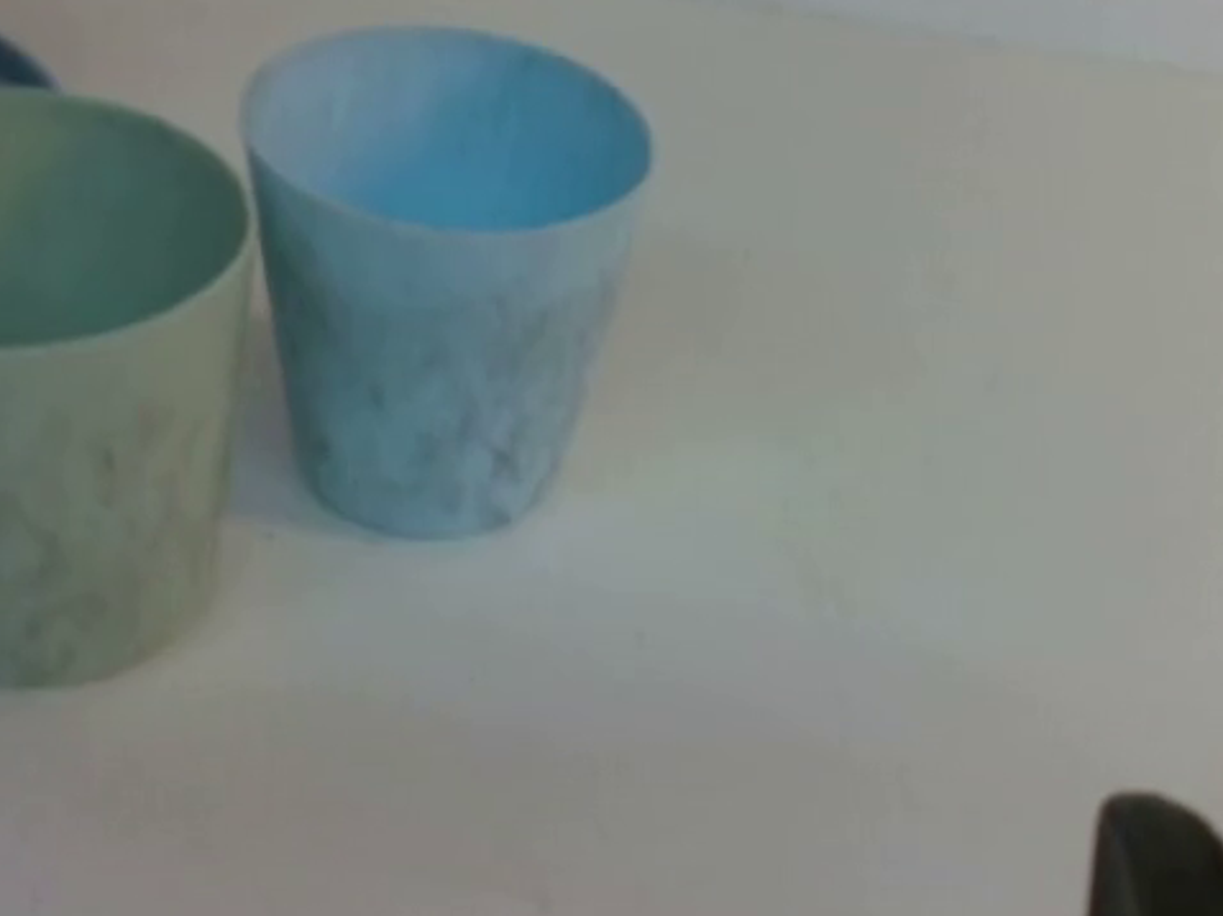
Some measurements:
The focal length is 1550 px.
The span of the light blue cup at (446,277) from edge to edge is 7 centimeters.
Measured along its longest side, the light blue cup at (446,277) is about 11 centimeters.
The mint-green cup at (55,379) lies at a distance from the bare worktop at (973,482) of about 23 centimeters.
